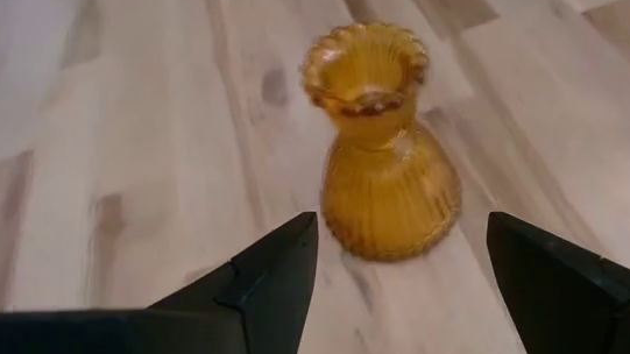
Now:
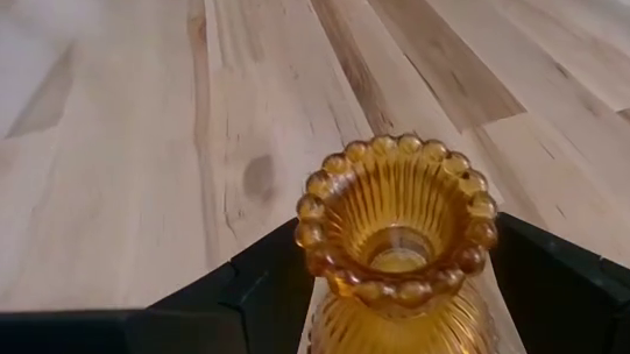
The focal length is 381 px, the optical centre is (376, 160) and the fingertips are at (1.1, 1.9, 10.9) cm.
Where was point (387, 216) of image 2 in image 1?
[364, 81]
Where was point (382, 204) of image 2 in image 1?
[360, 72]
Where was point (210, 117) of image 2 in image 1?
[226, 41]
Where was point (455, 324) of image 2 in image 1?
[420, 159]
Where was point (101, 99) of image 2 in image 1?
[131, 32]
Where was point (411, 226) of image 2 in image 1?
[380, 89]
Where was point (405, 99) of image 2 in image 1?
[393, 11]
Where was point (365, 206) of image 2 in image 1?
[348, 74]
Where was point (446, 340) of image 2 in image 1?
[415, 169]
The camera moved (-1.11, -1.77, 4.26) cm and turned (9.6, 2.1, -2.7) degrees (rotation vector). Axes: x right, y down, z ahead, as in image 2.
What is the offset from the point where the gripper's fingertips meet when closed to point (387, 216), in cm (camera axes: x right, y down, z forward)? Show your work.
Same point in image 1: (364, 81)
Lens distortion: small
Without the rotation = (364, 81) rotated by (-9.6, -2.1, 2.7) degrees = (353, 145)
Shift in y = 145 - 216 = -71 px
Pixels from centre = 145 - 160 = -15 px
Depth = (focal length * move down - pixels from centre * move ahead) / shift = (381 * (-1.77) - (-15) * 4.26) / (-71) = (-674.37 - (-63.9)) / (-71) = -610.47 / (-71) = 8.6 cm
Right of the camera = (x - centre x) * depth / focal length = (387 - 376) * 8.6 / 381 = 0.2 cm
Down from the camera = (y - centre y) * depth / focal length = (216 - 160) * 8.6 / 381 = 1.3 cm
Offset = (right, down, depth) - fingertips = (0.2, 1.3, 8.6) - (1.1, 1.9, 10.9) = (-0.9, -0.6, -2.3) cm
Between the fingers? maybe
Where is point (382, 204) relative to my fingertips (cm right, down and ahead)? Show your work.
Same point in image 1: (360, 72)
Lens distortion: small
Without the rotation = (360, 72) rotated by (-9.6, -2.1, 2.7) degrees = (349, 136)
Shift in y = 136 - 204 = -68 px
Pixels from centre = 136 - 160 = -24 px
Depth = (focal length * move down - pixels from centre * move ahead) / shift = (381 * (-1.77) - (-24) * 4.26) / (-68) = (-674.37 - (-102.24)) / (-68) = -572.13 / (-68) = 8.4 cm
Right of the camera = (x - centre x) * depth / focal length = (382 - 376) * 8.4 / 381 = 0.1 cm
Down from the camera = (y - centre y) * depth / focal length = (204 - 160) * 8.4 / 381 = 1.0 cm
Offset = (right, down, depth) - fingertips = (0.1, 1.0, 8.4) - (1.1, 1.9, 10.9) = (-1.0, -0.9, -2.5) cm
Between the fingers? maybe
